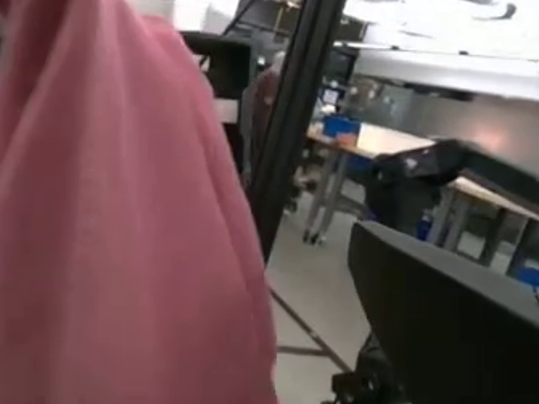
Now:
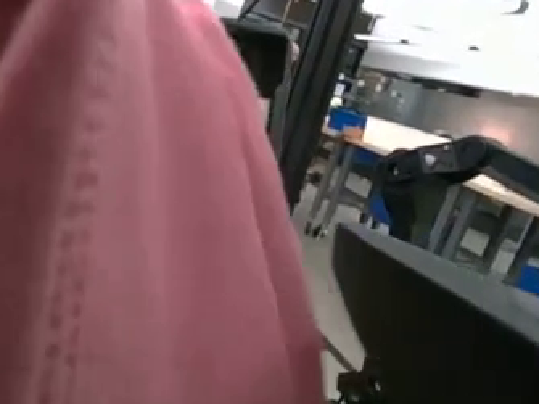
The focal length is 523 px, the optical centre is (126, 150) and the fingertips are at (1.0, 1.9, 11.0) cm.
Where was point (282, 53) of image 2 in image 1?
[247, 60]
